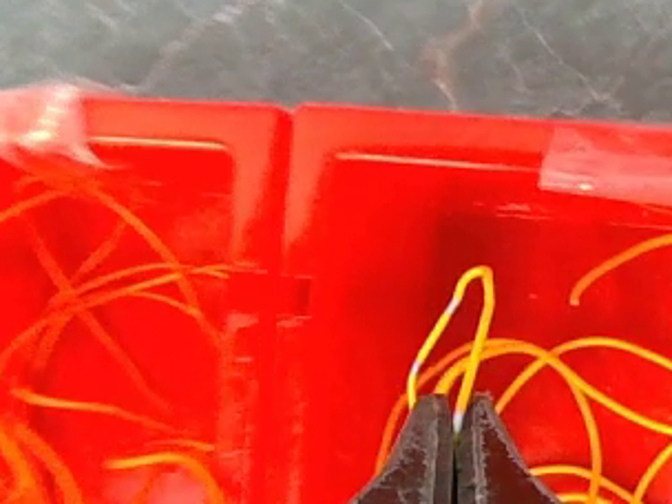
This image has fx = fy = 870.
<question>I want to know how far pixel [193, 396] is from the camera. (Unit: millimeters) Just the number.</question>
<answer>248</answer>
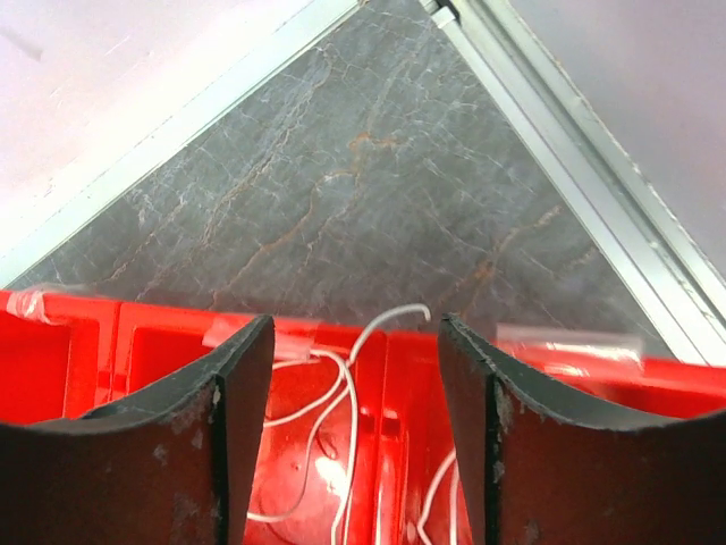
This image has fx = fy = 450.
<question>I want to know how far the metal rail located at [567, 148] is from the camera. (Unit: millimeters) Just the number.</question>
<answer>262</answer>
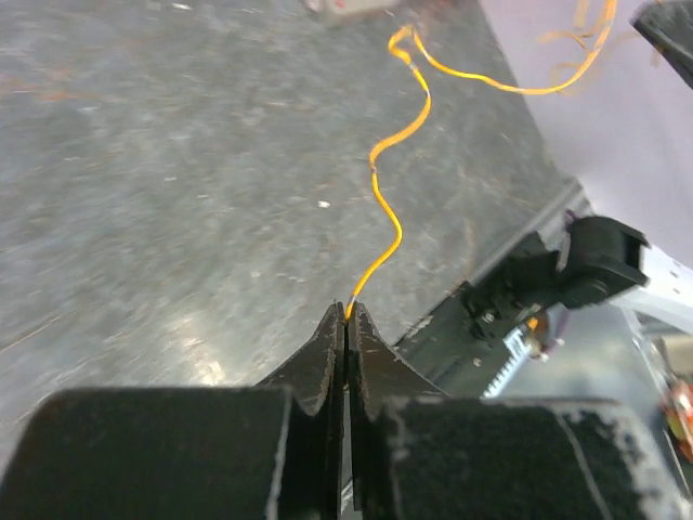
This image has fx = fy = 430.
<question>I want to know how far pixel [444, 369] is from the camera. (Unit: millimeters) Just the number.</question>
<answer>441</answer>
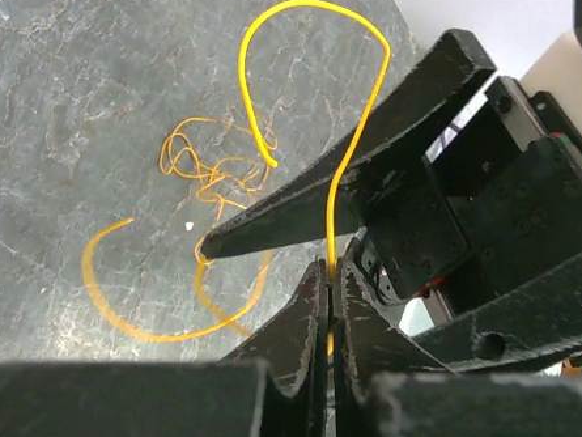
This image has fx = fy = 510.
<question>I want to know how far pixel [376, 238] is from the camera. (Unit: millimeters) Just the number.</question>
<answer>228</answer>
